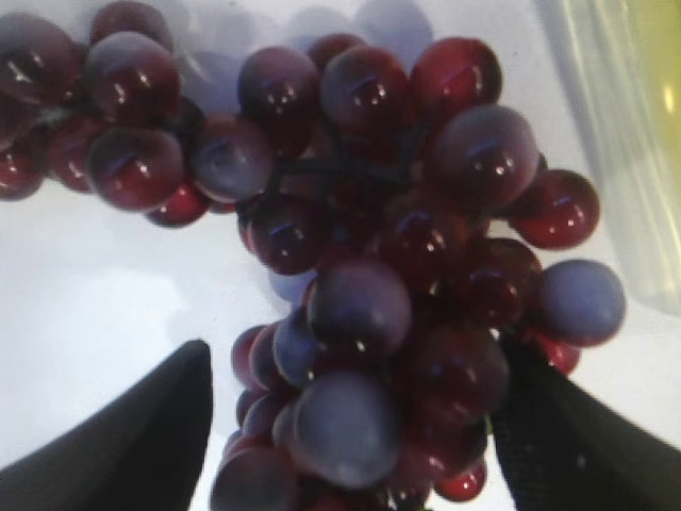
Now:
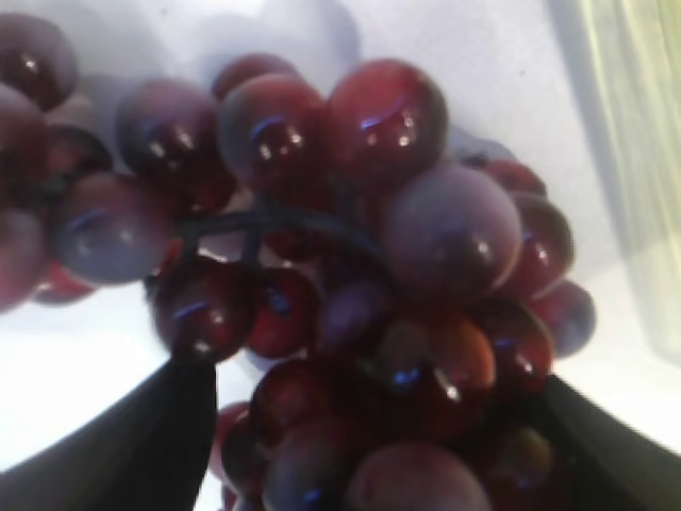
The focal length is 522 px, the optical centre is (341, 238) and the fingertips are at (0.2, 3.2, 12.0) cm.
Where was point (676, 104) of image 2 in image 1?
[640, 80]
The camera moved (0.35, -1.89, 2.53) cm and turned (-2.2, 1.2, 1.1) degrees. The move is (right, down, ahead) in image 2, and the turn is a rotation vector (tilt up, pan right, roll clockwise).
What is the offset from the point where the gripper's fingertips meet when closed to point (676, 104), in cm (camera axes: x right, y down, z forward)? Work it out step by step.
Same point in image 1: (640, 80)
Lens distortion: small
Without the rotation = (640, 80) rotated by (2.2, -1.2, -1.1) degrees = (626, 54)
Disparity in x = 626 - 676 = -50 px
Pixels from centre = 626 - 341 = 285 px
Depth = (focal length * move right - pixels from centre * move ahead) / disparity = (522 * 0.35 - 285 * 2.53) / (-50) = (182.7 - 721.05) / (-50) = -538.35 / (-50) = 10.8 cm
Right of the camera = (x - centre x) * depth / focal length = (676 - 341) * 10.8 / 522 = 6.9 cm
Down from the camera = (y - centre y) * depth / focal length = (104 - 238) * 10.8 / 522 = -2.8 cm
From the fingertips = (right, down, depth) - fingertips = (6.9, -2.8, 10.8) - (0.2, 3.2, 12.0) = (6.7, -6.0, -1.2) cm
Between the fingers? no
